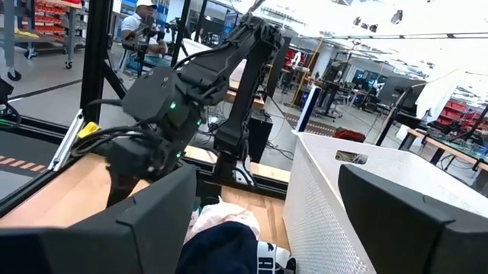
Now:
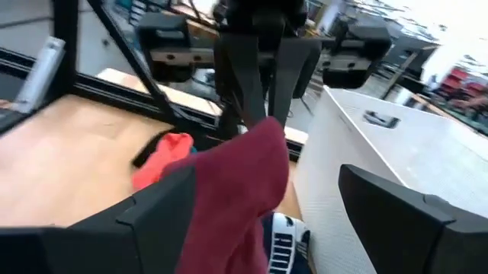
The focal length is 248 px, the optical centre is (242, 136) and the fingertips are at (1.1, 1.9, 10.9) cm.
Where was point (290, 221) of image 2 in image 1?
[271, 246]
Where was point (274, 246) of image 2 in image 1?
[258, 268]
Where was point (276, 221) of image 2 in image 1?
[260, 247]
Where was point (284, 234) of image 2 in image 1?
[266, 258]
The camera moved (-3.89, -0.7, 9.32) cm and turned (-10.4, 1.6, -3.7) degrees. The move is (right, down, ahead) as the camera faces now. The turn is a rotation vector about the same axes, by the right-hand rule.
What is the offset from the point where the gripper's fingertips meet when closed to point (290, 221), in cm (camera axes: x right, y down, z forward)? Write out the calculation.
In image 1: (271, 246)
Lens distortion: small
Without the rotation = (271, 246) rotated by (10.4, -1.6, 3.7) degrees = (257, 197)
Parallax in x = 257 − 290 = -33 px
Pixels from centre = 257 − 242 = 15 px
Depth = (focal length × move right − pixels from centre × move ahead) ÷ parallax = (248 × (-3.89) − 15 × 9.32) ÷ (-33) = (-964.72 − 139.8) ÷ (-33) = -1104.52 ÷ (-33) = 33.5 cm
Right of the camera = (x − centre x) × depth ÷ focal length = (290 − 242) × 33.5 ÷ 248 = 6.5 cm
Down from the camera = (y − centre y) × depth ÷ focal length = (221 − 136) × 33.5 ÷ 248 = 11.5 cm
Offset = (right, down, depth) − fingertips = (6.5, 11.5, 33.5) − (1.1, 1.9, 10.9) = (5.4, 9.6, 22.6) cm
Between the fingers? no
